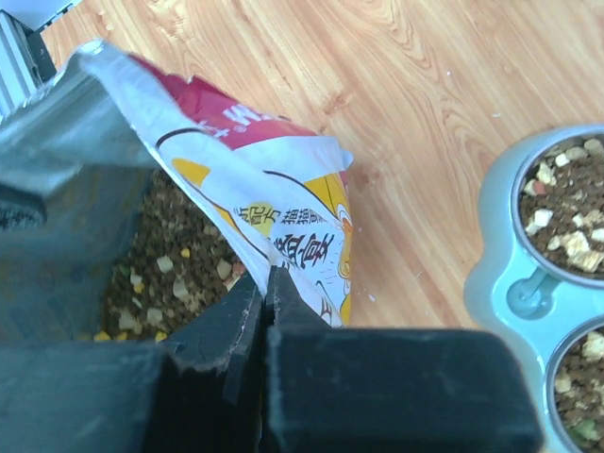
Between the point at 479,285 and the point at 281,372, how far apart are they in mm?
377

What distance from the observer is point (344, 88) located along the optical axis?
44.1cm

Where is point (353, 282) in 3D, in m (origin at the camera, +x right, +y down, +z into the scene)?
(0.052, 0.057, 0.418)

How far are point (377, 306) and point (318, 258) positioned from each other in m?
0.252

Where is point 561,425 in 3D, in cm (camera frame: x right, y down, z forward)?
(20.4, 15.6, 32.6)

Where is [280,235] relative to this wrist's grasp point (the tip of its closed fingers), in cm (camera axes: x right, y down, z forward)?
(0.4, -1.4, 0.2)

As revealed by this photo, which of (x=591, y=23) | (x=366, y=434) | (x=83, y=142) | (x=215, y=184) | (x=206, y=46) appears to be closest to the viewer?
(x=366, y=434)

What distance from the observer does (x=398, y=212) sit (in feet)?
1.366

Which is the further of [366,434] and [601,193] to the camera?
[601,193]

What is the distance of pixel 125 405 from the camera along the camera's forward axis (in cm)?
3.2

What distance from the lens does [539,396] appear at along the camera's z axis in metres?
0.333

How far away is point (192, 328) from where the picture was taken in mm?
88

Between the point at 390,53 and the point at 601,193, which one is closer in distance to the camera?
the point at 601,193

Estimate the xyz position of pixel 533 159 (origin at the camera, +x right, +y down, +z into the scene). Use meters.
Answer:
(0.194, -0.057, 0.347)

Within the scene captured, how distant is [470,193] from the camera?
405 mm

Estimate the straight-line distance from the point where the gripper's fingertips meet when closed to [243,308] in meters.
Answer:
0.049

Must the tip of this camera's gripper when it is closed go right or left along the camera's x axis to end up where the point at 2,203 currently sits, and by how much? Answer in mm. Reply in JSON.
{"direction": "left", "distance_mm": 102}

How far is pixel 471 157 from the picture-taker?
40.8 centimetres

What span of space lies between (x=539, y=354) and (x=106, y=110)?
35.3 cm

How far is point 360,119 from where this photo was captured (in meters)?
0.434

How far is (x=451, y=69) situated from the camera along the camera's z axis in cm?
42.0

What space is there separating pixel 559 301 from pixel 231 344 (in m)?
0.339

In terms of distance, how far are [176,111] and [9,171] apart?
0.244 feet

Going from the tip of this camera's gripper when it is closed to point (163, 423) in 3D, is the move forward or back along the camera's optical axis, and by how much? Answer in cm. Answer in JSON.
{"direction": "back", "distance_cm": 11.0}

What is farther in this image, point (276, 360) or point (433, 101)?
point (433, 101)

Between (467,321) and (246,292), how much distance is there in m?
0.338

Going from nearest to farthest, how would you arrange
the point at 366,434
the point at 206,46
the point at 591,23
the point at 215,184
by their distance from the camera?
the point at 366,434 < the point at 215,184 < the point at 591,23 < the point at 206,46
